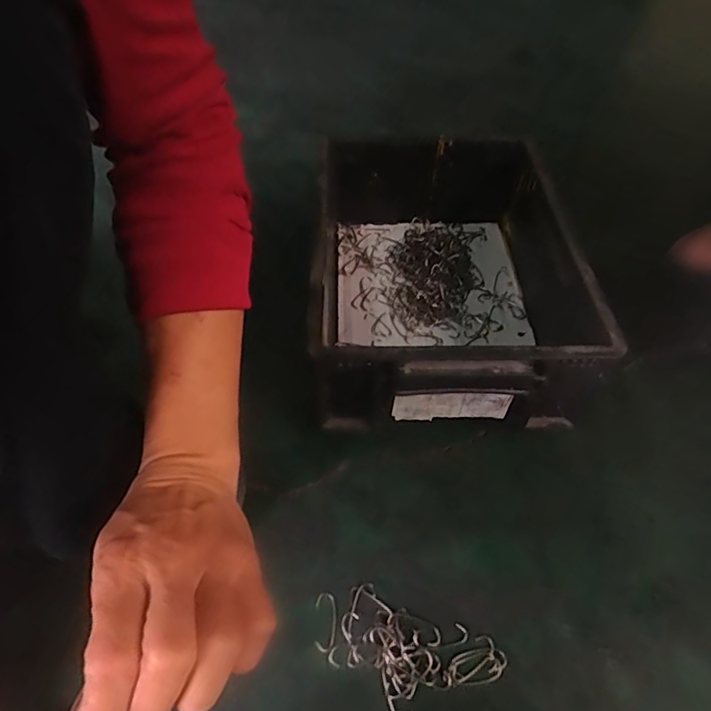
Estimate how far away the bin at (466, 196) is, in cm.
54.3
